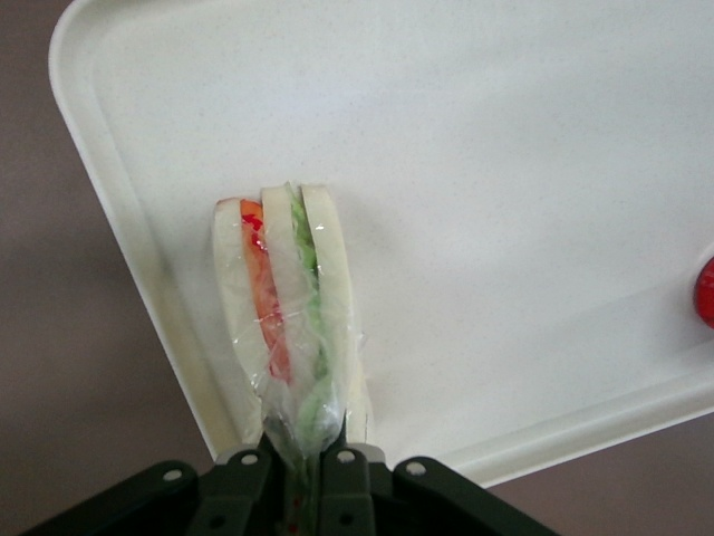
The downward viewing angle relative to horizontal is 76°.
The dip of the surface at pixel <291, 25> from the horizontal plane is 0°.
